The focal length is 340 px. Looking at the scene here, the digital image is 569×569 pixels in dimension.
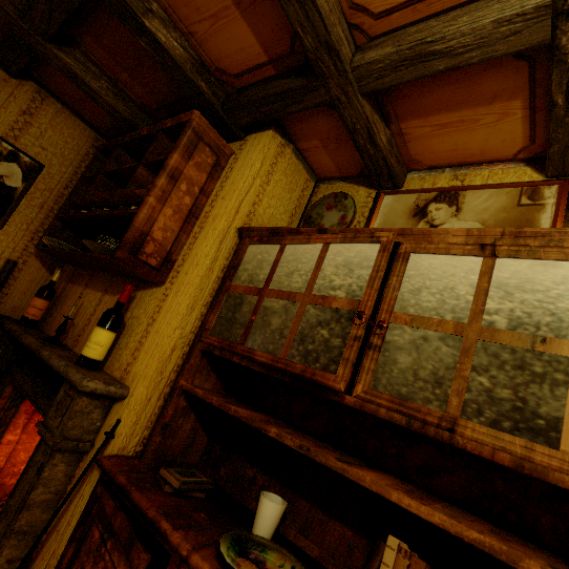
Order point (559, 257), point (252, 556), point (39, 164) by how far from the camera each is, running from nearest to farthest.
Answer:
point (559, 257), point (252, 556), point (39, 164)

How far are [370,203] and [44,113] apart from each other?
2.61 m

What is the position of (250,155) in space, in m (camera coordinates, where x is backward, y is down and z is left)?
(-1.99, -0.75, 0.20)

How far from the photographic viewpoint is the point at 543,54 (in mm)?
1228

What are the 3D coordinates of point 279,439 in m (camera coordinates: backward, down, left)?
(-1.19, 0.55, 0.02)

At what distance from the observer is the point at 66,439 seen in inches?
58.7

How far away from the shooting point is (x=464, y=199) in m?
1.72

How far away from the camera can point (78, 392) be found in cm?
151

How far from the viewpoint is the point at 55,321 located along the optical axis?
246cm

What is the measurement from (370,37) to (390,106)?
0.34 meters

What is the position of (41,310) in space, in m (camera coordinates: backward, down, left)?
(-2.47, 0.19, 1.77)

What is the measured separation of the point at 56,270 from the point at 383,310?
248 centimetres

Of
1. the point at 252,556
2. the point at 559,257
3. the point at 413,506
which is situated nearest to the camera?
the point at 413,506

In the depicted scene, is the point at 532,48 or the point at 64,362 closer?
the point at 532,48

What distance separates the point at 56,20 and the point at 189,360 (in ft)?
6.35

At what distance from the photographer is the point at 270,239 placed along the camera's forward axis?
1.68 m

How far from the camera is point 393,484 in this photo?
1014 millimetres

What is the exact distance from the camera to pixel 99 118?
110 inches

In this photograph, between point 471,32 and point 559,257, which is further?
point 471,32

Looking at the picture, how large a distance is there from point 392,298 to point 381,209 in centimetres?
96

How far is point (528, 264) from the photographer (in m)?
1.00

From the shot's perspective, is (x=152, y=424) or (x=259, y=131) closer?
(x=152, y=424)

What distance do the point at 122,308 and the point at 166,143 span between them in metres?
1.10
